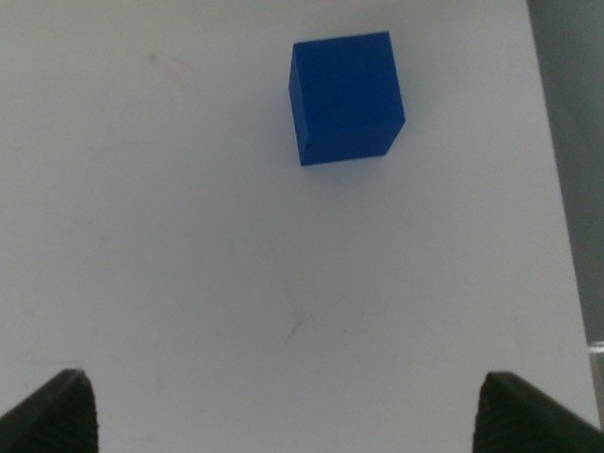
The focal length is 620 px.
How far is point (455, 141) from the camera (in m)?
0.361
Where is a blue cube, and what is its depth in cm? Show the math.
Pixel: (346, 105)
Edges: (338, 38), (354, 157)
Apparent size = √((354 - 338)² + (157 - 38)²) = 120 px
Actual size ≈ 6.4 cm
Distance from the camera = focal length · actual size / apparent size = 620 · 6.4 / 120 = 33.1 cm
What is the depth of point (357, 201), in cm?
35.5
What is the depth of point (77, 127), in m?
0.367
